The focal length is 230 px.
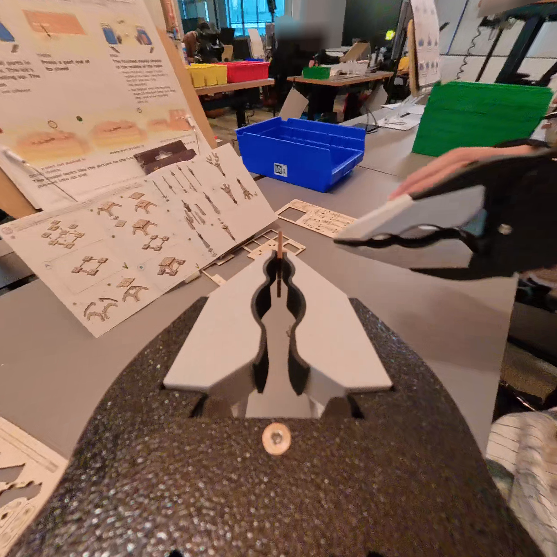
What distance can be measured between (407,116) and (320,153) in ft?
3.435

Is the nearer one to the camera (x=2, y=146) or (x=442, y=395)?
(x=442, y=395)

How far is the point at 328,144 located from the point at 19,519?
0.853 metres

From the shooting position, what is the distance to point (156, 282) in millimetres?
345

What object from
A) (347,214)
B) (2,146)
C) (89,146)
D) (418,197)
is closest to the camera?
(418,197)

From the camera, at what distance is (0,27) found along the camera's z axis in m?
0.275

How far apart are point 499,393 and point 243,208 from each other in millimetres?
465

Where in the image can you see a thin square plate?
[280, 265]

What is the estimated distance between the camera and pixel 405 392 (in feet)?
0.207

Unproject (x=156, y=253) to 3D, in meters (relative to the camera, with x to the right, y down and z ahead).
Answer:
(-0.182, -0.037, 0.349)

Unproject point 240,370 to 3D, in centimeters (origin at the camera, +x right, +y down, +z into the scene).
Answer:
(-1.1, 2.7, 6.8)

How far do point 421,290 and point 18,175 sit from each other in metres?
0.562

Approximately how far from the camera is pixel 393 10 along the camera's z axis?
426.0cm

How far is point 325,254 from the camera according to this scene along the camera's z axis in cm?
41.8

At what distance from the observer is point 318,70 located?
2.785 meters

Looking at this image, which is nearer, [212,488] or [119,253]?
[212,488]

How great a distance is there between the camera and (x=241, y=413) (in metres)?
0.228

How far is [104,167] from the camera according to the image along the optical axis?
1.134ft
